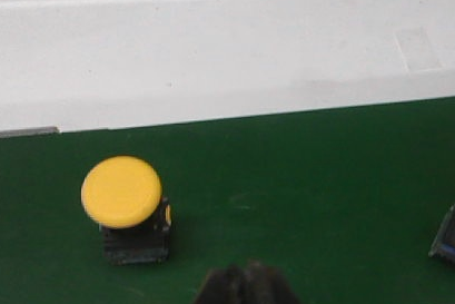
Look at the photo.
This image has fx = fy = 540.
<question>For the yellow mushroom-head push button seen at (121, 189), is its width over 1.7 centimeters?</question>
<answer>Yes</answer>
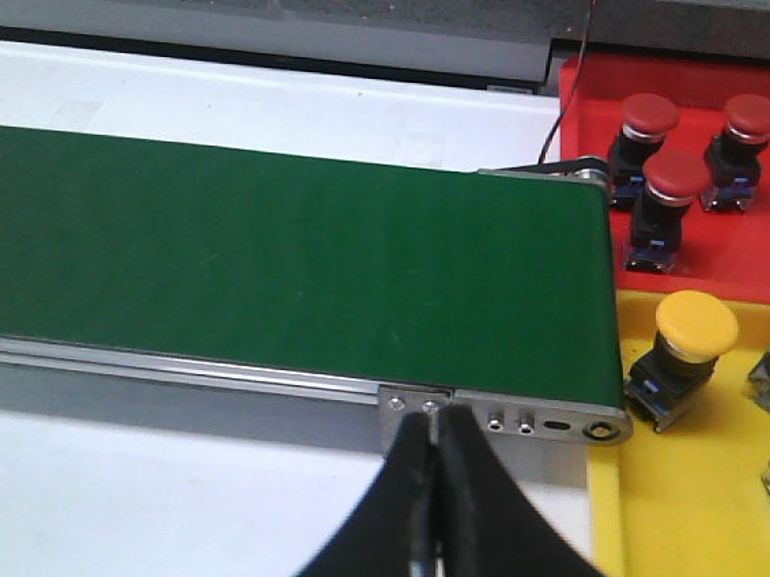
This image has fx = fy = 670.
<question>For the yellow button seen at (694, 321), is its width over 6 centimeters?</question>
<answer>No</answer>
